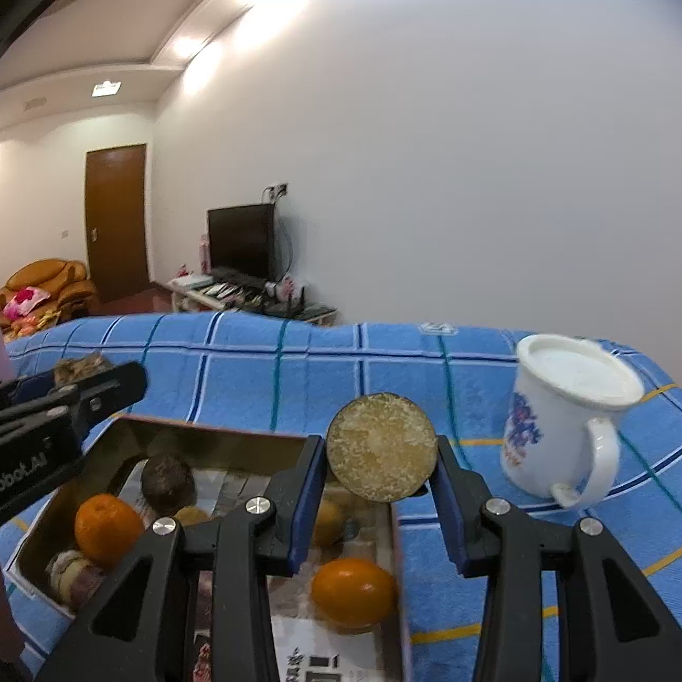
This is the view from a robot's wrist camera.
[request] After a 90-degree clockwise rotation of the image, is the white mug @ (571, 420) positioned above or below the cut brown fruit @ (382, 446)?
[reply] Below
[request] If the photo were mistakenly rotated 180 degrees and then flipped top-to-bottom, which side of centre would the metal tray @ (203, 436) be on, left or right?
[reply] Right
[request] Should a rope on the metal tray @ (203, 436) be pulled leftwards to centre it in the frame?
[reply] No
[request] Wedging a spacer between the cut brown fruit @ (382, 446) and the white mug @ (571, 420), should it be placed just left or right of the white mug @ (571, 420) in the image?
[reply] Left
